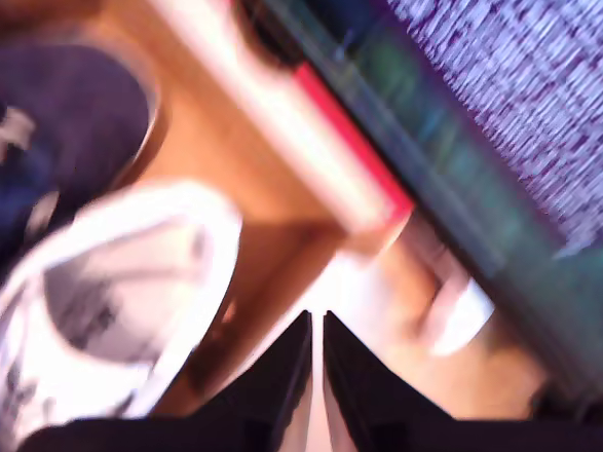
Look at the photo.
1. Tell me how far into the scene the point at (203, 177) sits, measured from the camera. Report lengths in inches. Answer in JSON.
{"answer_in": 11.9}
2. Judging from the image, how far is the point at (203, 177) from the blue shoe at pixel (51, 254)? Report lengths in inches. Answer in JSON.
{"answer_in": 5.0}
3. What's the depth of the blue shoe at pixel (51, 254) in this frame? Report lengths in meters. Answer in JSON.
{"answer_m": 0.190}
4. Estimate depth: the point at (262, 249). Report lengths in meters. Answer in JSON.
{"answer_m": 0.311}
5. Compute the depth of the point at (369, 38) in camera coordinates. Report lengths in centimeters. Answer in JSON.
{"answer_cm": 18.3}
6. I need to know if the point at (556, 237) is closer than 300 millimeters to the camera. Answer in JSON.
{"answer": true}
